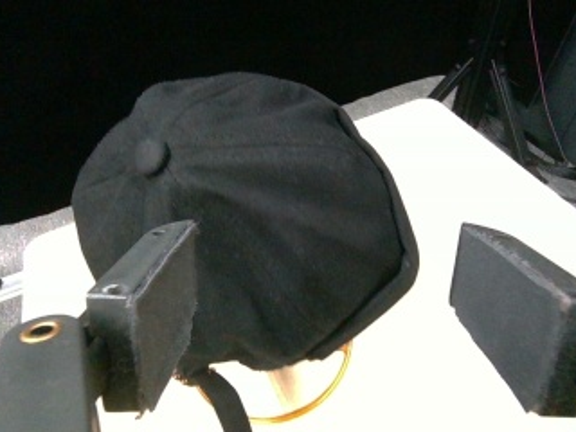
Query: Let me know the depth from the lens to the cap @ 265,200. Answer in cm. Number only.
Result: 16.7
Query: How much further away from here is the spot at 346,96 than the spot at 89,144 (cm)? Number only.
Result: 24.0
